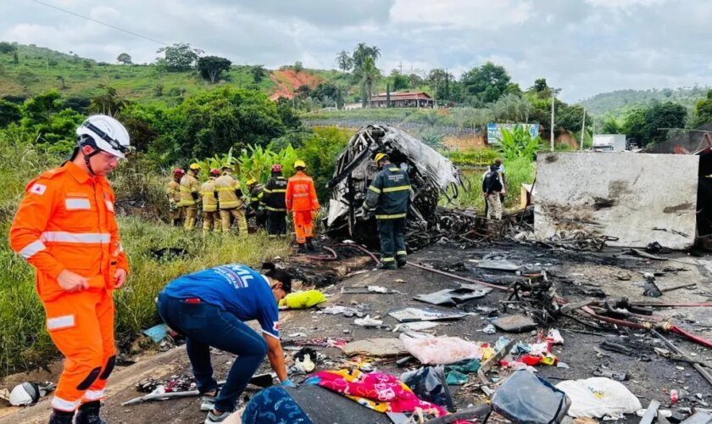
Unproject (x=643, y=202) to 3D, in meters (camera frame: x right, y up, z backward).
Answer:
(5.30, 0.18, -9.77)

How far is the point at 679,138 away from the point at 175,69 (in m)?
72.3

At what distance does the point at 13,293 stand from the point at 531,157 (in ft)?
62.2

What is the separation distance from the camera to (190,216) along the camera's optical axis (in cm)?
1182

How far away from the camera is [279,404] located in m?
2.71

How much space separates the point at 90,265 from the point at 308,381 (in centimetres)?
144

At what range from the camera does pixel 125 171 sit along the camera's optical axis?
1316 centimetres

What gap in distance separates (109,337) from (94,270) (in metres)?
0.44

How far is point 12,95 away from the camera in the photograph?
49.1m

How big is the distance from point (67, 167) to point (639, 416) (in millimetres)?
3894

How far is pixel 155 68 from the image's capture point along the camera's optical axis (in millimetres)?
74938

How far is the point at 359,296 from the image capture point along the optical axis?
662cm

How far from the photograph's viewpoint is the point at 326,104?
213ft

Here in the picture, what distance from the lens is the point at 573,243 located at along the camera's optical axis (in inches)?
387

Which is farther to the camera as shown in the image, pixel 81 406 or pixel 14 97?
pixel 14 97

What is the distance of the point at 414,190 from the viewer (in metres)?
10.3

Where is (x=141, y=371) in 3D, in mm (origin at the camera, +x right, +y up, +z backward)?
(-1867, -1389, -4613)

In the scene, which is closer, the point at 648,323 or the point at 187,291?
the point at 187,291

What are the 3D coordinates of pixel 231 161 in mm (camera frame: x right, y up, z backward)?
(-3790, 1539, -16203)

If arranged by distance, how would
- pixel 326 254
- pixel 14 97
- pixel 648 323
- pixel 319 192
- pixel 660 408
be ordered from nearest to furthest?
1. pixel 660 408
2. pixel 648 323
3. pixel 326 254
4. pixel 319 192
5. pixel 14 97

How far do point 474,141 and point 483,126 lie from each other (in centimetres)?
163

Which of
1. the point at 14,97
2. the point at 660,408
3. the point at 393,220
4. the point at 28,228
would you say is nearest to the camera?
the point at 28,228

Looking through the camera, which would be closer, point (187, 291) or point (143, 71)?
point (187, 291)
